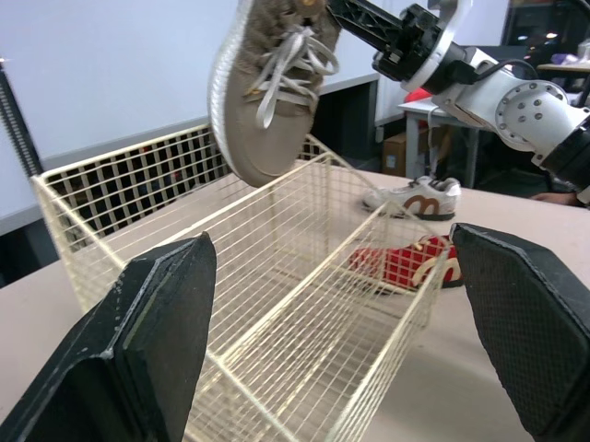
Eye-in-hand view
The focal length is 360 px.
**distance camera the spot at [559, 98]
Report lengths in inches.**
About 11.5 in.

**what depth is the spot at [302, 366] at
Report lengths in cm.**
Maybe 35.3 cm.

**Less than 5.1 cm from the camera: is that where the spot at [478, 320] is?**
No.

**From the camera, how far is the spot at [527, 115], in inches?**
That's 11.8 in.

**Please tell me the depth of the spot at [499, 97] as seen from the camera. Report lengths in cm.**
The spot at [499, 97] sits about 31.0 cm away.

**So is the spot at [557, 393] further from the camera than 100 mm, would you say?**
No.

